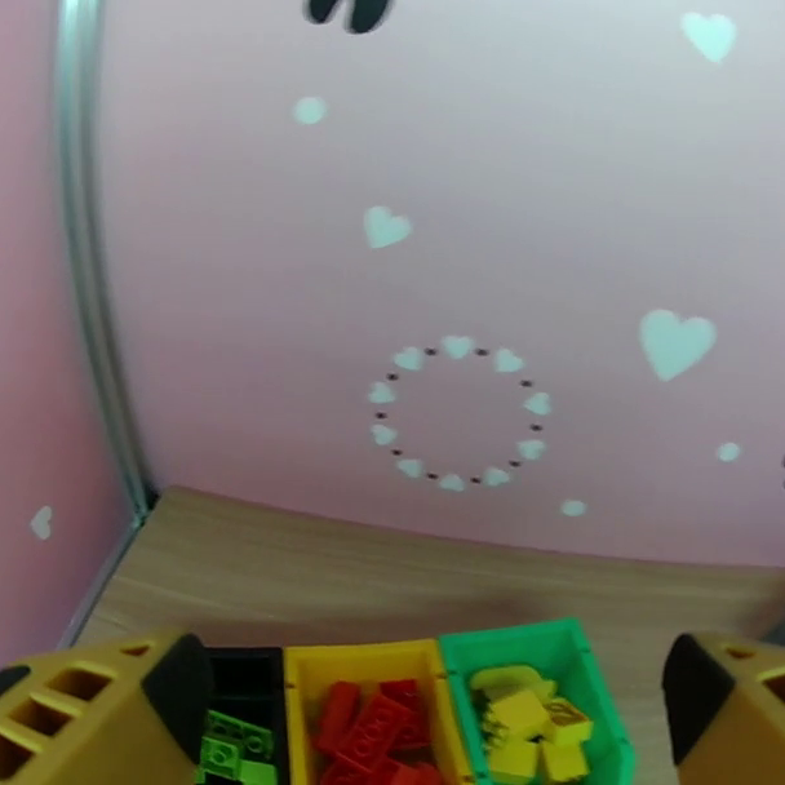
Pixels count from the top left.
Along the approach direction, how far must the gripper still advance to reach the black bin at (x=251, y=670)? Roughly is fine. 176mm
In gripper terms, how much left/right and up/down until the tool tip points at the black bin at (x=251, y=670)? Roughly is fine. 146mm left, 274mm down
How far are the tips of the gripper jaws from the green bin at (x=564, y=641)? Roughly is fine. 375mm
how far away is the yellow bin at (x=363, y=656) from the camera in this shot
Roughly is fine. 381mm
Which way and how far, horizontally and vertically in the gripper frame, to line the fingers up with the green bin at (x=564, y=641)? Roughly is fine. 109mm right, 284mm down
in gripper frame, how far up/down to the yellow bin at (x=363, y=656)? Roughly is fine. 263mm down
